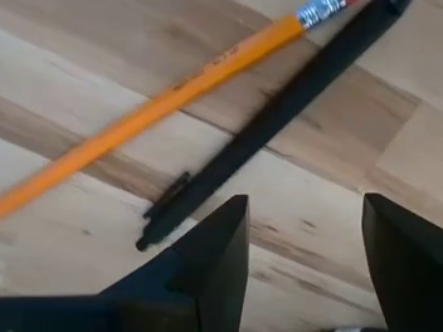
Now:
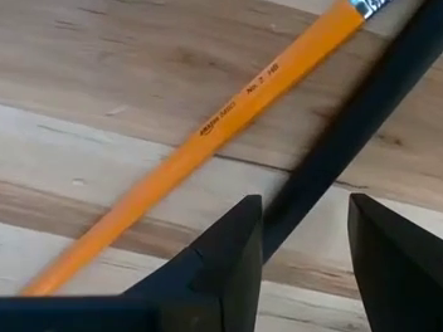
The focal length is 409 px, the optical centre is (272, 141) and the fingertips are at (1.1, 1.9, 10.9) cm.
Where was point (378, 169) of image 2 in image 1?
[300, 144]
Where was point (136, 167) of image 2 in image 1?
[115, 109]
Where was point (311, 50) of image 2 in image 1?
[264, 44]
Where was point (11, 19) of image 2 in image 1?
out of view
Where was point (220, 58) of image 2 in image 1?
[198, 36]
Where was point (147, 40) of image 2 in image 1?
[147, 12]
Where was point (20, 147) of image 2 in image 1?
[27, 75]
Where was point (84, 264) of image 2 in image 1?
[55, 184]
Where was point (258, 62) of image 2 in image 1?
[224, 44]
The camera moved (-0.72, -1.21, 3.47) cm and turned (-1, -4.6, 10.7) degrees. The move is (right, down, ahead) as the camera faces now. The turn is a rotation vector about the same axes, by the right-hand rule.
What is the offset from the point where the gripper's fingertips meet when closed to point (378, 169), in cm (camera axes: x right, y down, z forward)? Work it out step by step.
Same point in image 1: (300, 144)
Lens distortion: small
With the camera's turn undone = (300, 144) rotated by (1, 4.6, -10.7) degrees = (332, 129)
Disparity in x = 332 − 378 = -46 px
Pixels from centre = 332 − 272 = 60 px
Depth = (focal length × move right − pixels from centre × move ahead) / disparity = (409 × (-0.72) − 60 × 3.47) / (-46) = (-294.48 − 208.2) / (-46) = -502.68 / (-46) = 10.9 cm
Right of the camera = (x − centre x) × depth / focal length = (378 − 272) × 10.9 / 409 = 2.8 cm
Down from the camera = (y − centre y) × depth / focal length = (169 − 141) × 10.9 / 409 = 0.7 cm
Offset = (right, down, depth) − fingertips = (2.8, 0.7, 10.9) − (1.1, 1.9, 10.9) = (1.7, -1.2, 0.0) cm
Between the fingers? maybe
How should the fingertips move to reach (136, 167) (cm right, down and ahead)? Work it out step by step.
Same point in image 1: (115, 109)
Lens distortion: small
With the camera's turn undone = (115, 109) rotated by (1, 4.6, -10.7) degrees = (148, 129)
Disparity in y = 129 − 167 = -38 px
Pixels from centre = 129 − 141 = -12 px
Depth = (focal length × move down − pixels from centre × move ahead) / disparity = (409 × (-1.21) − (-12) × 3.47) / (-38) = (-494.89 − (-41.64)) / (-38) = -453.25 / (-38) = 11.9 cm
Right of the camera = (x − centre x) × depth / focal length = (136 − 272) × 11.9 / 409 = -4.0 cm
Down from the camera = (y − centre y) × depth / focal length = (167 − 141) × 11.9 / 409 = 0.8 cm
Offset = (right, down, depth) − fingertips = (-4.0, 0.8, 11.9) − (1.1, 1.9, 10.9) = (-5.1, -1.1, 1.0) cm
Between the fingers? no
